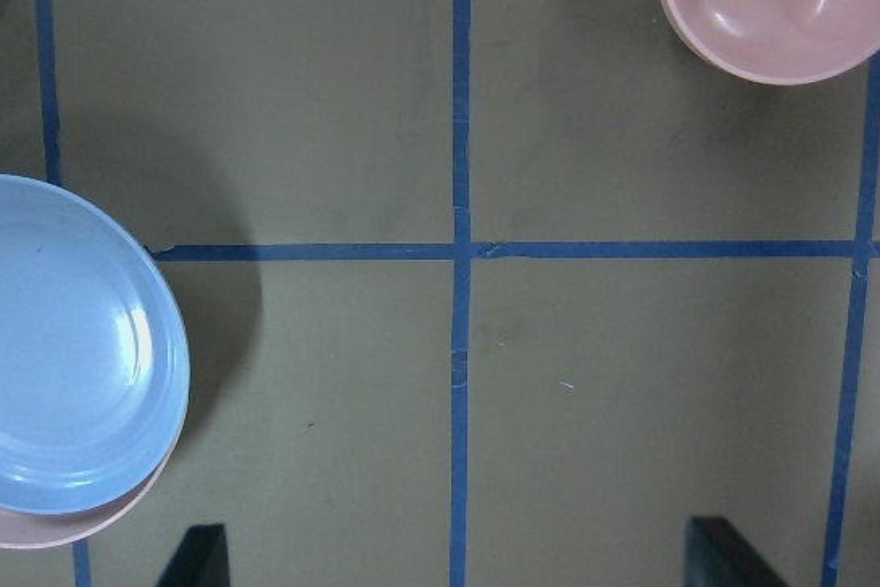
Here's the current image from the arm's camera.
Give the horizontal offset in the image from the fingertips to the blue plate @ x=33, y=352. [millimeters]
Should be 235 millimeters to the left.
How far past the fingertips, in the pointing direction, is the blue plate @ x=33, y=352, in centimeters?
Approx. 29.5 centimeters.
